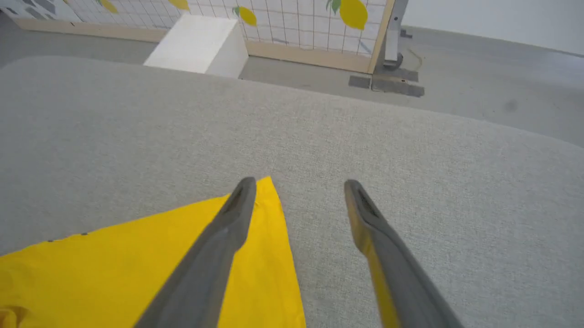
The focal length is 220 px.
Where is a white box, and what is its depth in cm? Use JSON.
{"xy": [200, 43], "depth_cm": 72.2}
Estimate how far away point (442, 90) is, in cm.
74.5
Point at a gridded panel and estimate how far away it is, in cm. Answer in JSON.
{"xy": [296, 23], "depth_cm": 71.3}
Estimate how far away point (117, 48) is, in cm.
96.9
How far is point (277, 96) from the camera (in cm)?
31.6
